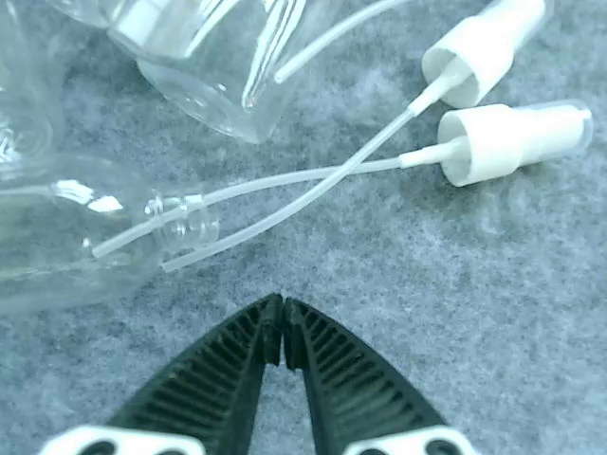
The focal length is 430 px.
Which is nearer to the camera, would you say: pixel (245, 93) or the spray tops at (512, 142)?
The closer one is the spray tops at (512, 142).
Find the depth of pixel (48, 373). In cm, please.
Around 13.3 centimetres.
What's the distance from my viewpoint to pixel (513, 54)? In cm, please.
13.7 centimetres.
Determine whether pixel (5, 361) is located at a distance greater than 8.4 centimetres from the camera. Reply YES or NO.
YES
how far away is pixel (189, 94) from the camera in this shot
In cm, please.
Its depth is about 14.7 centimetres.
Depth estimate for pixel (290, 390), please. In cm, please.
It's roughly 13.3 centimetres from the lens.
